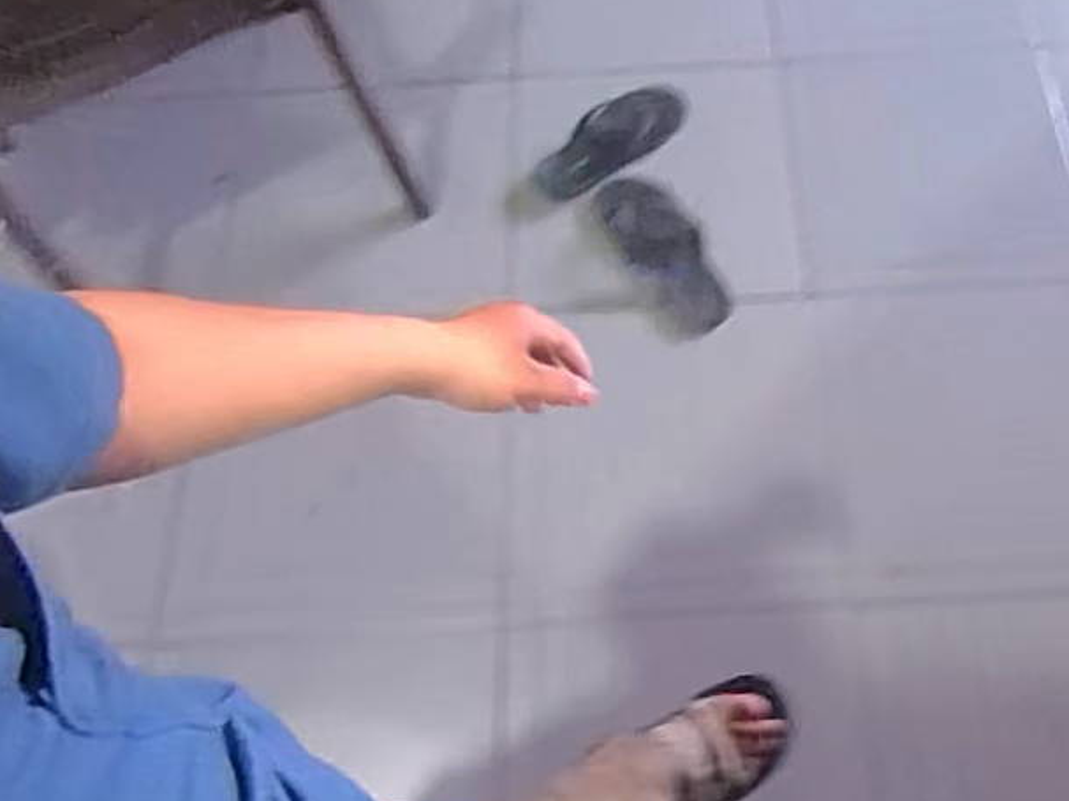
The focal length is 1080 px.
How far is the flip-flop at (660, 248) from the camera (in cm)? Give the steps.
Edge pixels: (613, 179), (713, 332)
Physical size ~ 24.3 cm
Apparent size = sqrt((713 - 613)**2 + (332 - 179)**2) = 183 px
Distance from the camera = focal length * physical size / apparent size = 1080 * 24.3 / 183 = 143.4 cm
